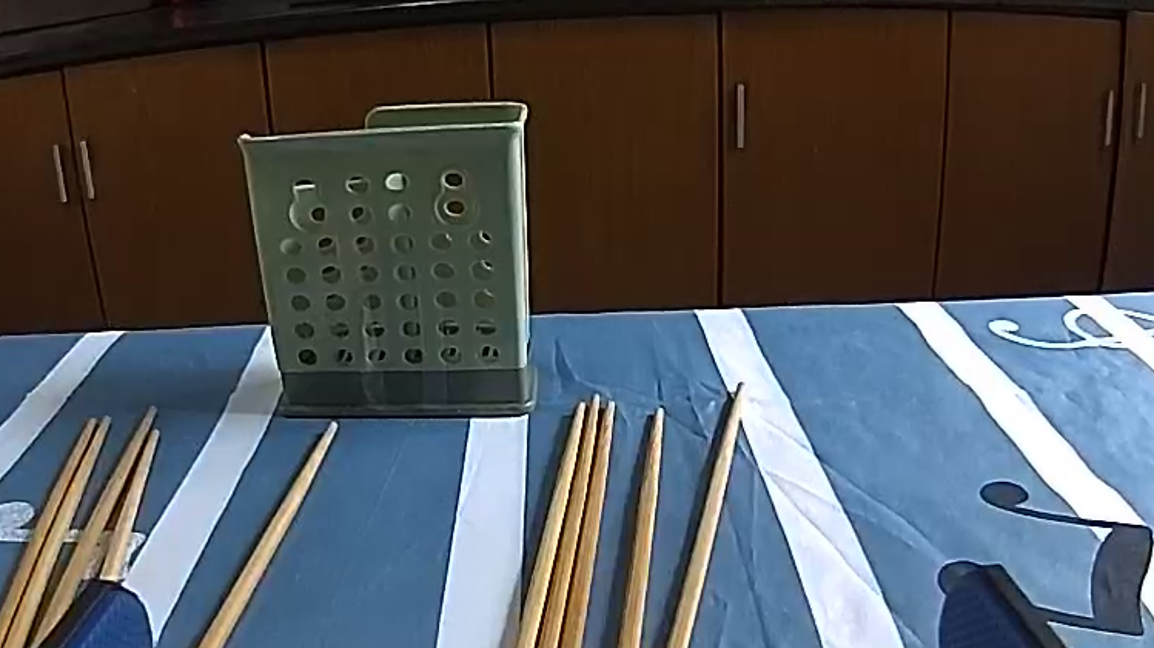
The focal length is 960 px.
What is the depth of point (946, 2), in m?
1.472
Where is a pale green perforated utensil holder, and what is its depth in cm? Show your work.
Location: (392, 231)
Edges: (261, 265), (528, 257)
Size in pixels = √((528 − 261)² + (265 − 257)²) = 267 px
Physical size ≈ 12.8 cm
Distance = focal length × physical size ÷ size in pixels = 960 × 12.8 ÷ 267 = 46.0 cm
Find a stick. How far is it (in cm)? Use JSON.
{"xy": [271, 536], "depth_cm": 36.3}
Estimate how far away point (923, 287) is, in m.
1.668
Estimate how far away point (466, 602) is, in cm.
33.3
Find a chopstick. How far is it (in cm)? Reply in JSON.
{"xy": [647, 474], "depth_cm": 40.5}
